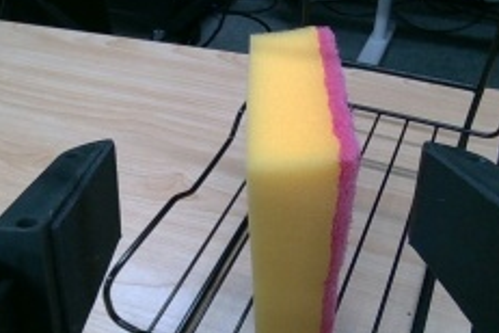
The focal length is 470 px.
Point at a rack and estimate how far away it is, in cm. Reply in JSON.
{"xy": [195, 327], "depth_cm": 24.2}
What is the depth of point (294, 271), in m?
0.15
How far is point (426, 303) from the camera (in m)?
0.23
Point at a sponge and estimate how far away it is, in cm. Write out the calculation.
Position in the image: (303, 148)
Edges: (249, 188), (355, 188)
Apparent size = 355 - 249 = 106 px
Physical size ≈ 2.8 cm
Distance = focal length * physical size / apparent size = 470 * 2.8 / 106 = 12.4 cm
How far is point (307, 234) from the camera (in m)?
0.14
